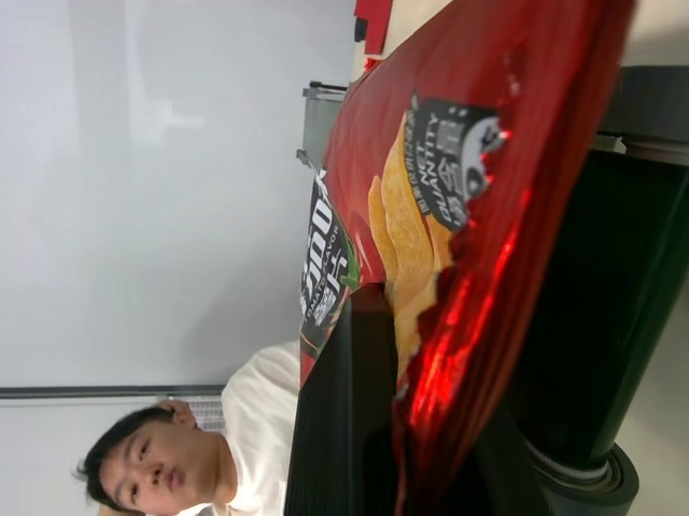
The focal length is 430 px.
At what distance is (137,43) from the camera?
765mm

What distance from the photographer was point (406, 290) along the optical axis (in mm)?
75

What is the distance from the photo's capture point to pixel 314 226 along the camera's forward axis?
6.27 inches

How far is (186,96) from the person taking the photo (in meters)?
0.812

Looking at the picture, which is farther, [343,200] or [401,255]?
[343,200]

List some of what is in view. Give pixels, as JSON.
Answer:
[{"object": "red chip bag", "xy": [474, 194]}]

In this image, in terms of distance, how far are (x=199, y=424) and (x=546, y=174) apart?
3.611 feet

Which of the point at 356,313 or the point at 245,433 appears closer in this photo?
the point at 356,313

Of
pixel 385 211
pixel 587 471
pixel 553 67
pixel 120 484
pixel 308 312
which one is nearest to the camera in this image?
pixel 553 67

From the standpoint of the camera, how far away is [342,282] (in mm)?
121

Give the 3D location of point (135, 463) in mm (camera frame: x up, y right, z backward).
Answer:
(-398, -406, -808)

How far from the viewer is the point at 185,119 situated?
0.828m

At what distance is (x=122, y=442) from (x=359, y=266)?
3.030 feet

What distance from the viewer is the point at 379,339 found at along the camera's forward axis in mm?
72

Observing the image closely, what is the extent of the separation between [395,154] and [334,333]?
37mm

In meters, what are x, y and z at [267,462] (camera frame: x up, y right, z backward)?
(-0.391, -0.148, -0.804)

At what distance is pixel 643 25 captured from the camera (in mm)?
159
